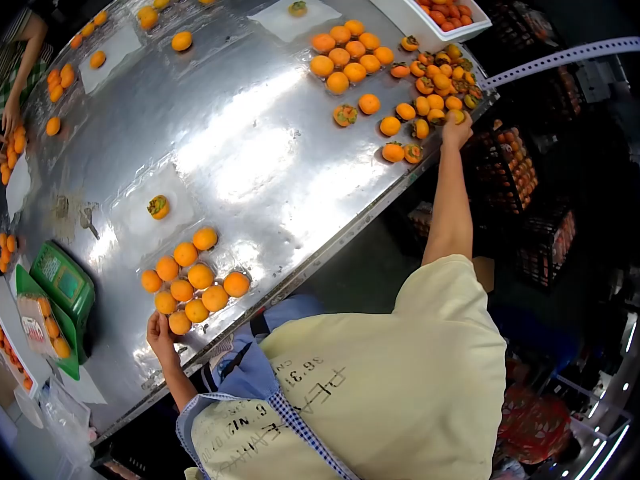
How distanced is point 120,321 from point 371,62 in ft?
2.825

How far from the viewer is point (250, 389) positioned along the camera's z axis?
0.226 m

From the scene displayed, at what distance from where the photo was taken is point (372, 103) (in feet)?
1.526

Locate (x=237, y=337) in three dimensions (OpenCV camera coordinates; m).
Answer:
(-0.150, 0.177, 0.405)

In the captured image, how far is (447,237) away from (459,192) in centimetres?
9.9

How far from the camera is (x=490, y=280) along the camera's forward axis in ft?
4.380

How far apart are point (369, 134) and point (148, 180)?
1.621ft

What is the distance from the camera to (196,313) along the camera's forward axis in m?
0.434

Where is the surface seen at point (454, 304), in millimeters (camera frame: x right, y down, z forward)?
(137, 66, 219)

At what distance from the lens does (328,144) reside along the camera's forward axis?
49.5 cm

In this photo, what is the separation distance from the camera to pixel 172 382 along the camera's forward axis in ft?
1.167

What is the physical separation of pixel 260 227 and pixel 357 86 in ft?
1.249

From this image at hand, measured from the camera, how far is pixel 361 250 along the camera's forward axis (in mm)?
1379

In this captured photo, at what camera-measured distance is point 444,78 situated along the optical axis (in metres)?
0.459

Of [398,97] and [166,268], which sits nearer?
[166,268]

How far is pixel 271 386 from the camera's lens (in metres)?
0.216

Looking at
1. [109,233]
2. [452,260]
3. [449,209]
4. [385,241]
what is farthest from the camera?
[385,241]

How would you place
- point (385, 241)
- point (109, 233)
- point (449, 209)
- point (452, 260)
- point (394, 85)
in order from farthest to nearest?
1. point (385, 241)
2. point (394, 85)
3. point (109, 233)
4. point (449, 209)
5. point (452, 260)

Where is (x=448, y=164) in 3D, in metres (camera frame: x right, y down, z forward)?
(0.246, -0.145, 0.412)

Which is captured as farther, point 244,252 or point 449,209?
point 244,252

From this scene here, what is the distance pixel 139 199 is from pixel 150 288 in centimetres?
18.7

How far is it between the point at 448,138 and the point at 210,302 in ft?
1.902

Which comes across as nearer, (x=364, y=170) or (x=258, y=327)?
(x=258, y=327)
